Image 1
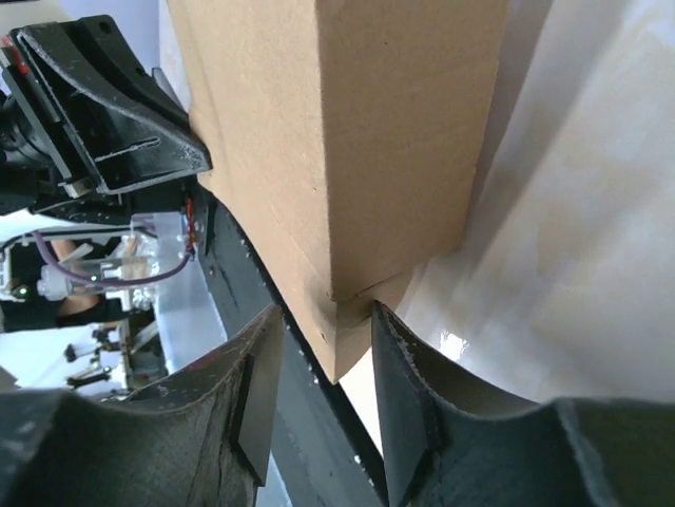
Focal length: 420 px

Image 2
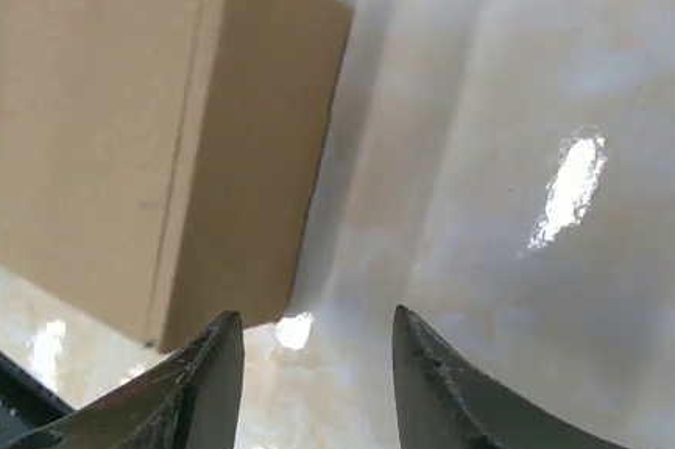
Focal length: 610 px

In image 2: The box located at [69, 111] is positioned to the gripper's left.
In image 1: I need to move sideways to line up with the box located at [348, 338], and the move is 0.8cm to the right.
